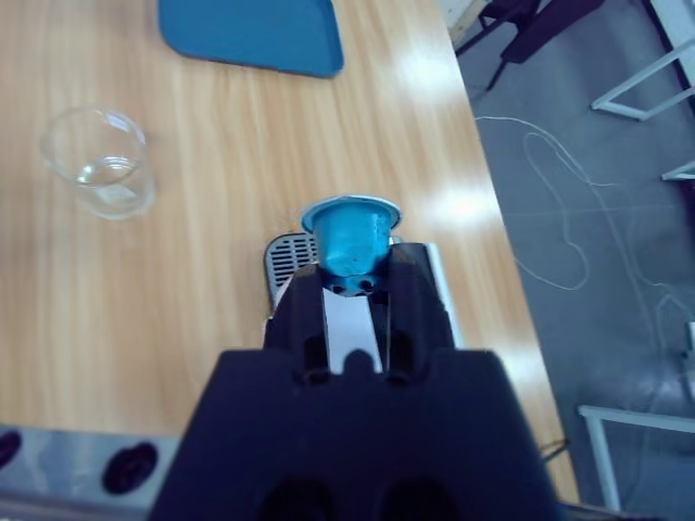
Q1. Out of the surface at (331, 18) and the surface at (133, 147), which is closer in?
A1. the surface at (133, 147)

Q2. The surface at (575, 216) or the surface at (369, 33): which one is farther away from the camera?
A2. the surface at (575, 216)

Q3. How far into the scene is the surface at (470, 310), counting from the camera?
A3. around 47.9 centimetres

Q4. What's the spatial distance between the surface at (369, 33) and the surface at (575, 216)?
A4. around 197.4 centimetres

